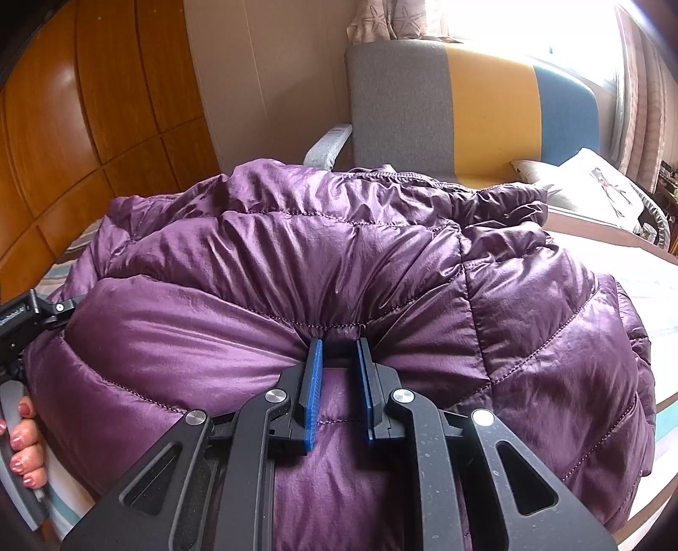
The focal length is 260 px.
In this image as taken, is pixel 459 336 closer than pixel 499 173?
Yes

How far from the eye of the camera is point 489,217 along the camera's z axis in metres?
0.15

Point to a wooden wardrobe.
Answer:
(85,118)

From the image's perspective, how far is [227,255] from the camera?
0.12m

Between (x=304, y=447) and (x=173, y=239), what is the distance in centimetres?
12.6

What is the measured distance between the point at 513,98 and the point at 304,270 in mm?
1075

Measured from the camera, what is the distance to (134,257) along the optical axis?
11.6 cm

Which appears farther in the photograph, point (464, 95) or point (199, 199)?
point (464, 95)

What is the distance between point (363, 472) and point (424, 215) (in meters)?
0.14

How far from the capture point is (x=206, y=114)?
47.69 inches

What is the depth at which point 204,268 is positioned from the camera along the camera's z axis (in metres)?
0.12

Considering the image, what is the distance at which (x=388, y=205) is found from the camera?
0.15m

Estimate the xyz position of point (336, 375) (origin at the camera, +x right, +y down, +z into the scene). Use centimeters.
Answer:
(-0.1, 3.9, 10.7)

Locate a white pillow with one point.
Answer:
(593, 186)

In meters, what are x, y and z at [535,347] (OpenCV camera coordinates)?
(0.086, 0.027, 0.088)

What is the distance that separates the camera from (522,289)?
10.1cm

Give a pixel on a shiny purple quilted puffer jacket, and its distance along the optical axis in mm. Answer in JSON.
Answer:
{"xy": [296, 263], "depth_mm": 122}

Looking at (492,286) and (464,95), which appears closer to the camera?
(492,286)

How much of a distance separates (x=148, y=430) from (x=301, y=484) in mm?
62

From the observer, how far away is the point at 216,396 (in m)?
0.09
